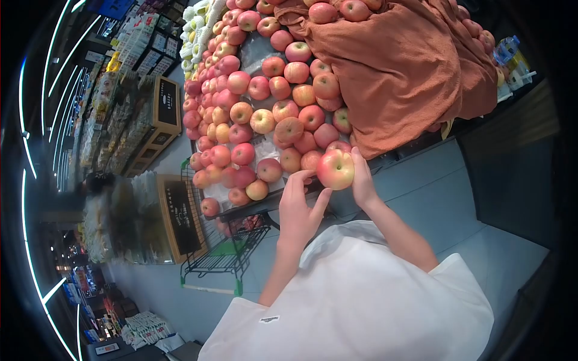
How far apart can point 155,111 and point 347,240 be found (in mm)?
2332

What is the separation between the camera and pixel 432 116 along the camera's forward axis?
328mm

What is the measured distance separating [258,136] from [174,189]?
150.9cm

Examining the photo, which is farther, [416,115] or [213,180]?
[213,180]

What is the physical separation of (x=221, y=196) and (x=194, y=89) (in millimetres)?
496

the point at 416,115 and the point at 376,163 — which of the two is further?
the point at 376,163

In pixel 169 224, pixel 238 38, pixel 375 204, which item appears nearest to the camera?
pixel 375 204

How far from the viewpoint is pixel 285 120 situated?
49.1 cm

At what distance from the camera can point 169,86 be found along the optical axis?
1.96 meters

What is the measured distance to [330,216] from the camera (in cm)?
127.8

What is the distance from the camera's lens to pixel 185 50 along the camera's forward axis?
0.70 metres

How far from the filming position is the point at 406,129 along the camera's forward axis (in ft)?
1.27

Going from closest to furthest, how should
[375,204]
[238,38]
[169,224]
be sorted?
1. [375,204]
2. [238,38]
3. [169,224]

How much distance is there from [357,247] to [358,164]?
182mm

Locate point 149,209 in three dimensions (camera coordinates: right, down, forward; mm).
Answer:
(-1291, 294, 1430)

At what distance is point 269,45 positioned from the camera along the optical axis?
50.3 centimetres

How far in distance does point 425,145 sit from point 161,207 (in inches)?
78.78

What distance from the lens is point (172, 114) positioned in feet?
6.40

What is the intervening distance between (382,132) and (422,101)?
144mm

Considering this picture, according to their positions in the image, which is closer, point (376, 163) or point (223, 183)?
point (376, 163)

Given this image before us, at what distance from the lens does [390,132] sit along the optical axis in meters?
0.42

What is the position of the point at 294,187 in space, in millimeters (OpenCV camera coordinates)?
(21, 15, 339)

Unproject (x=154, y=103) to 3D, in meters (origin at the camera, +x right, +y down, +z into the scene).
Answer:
(-1.562, -0.933, 1.714)
